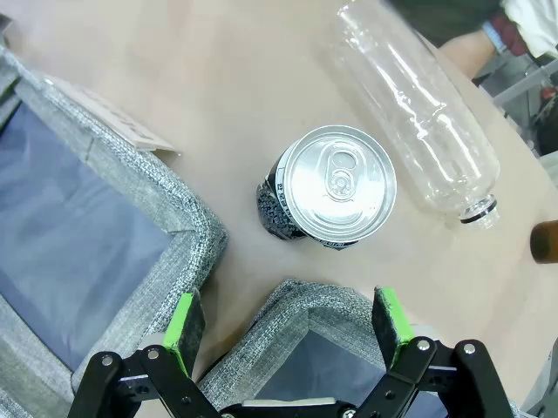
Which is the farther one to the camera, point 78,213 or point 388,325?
point 78,213

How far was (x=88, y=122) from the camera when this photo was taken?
0.149m

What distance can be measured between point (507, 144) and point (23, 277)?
1.797ft

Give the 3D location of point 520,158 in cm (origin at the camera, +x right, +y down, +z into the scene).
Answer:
(30.9, -7.4, 32.0)

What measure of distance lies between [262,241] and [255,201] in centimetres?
3.4

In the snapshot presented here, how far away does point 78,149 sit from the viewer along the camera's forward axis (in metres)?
0.230

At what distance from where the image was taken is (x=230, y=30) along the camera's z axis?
0.281m

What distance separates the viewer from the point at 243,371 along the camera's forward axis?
0.172 meters

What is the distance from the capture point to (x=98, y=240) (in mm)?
236

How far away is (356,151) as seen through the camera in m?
0.140

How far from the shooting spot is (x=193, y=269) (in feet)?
0.508

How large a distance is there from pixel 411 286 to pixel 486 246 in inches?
4.29

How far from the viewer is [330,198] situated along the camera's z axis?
13.7cm

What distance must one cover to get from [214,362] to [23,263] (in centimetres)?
19.7

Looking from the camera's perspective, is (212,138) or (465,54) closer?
(212,138)

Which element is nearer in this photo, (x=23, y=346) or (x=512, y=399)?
(x=23, y=346)

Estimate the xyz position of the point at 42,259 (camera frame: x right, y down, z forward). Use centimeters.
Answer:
(-21.0, 3.9, 22.4)

